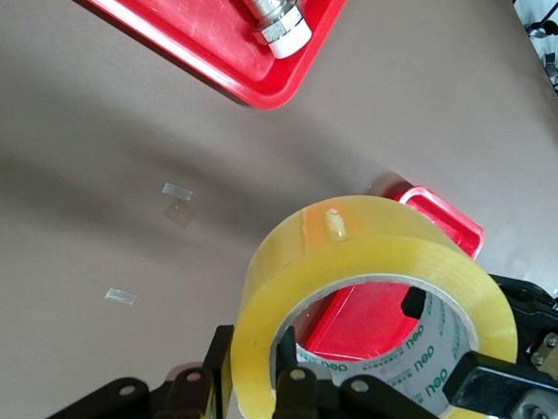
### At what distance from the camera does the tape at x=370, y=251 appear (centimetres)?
12.4 centimetres.

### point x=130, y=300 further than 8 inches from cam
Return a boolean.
True

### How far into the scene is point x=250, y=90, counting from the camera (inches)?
The depth is 14.1 inches.

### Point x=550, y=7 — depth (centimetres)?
The depth is 56.6 centimetres.

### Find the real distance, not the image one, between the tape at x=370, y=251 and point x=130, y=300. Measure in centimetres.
Around 36.0 centimetres.

